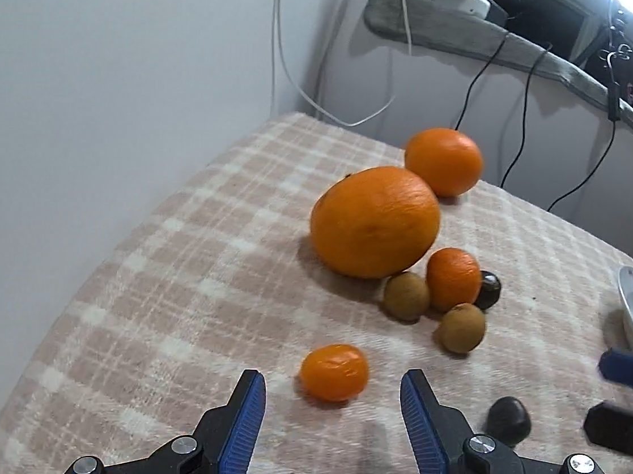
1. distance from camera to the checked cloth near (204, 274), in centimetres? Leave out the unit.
17.5
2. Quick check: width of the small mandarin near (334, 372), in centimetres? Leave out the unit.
2.9
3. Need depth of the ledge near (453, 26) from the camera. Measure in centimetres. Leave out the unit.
37.6
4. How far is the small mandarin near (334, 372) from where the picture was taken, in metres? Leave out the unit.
0.133
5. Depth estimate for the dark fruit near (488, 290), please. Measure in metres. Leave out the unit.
0.204
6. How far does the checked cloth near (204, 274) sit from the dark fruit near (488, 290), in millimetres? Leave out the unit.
167
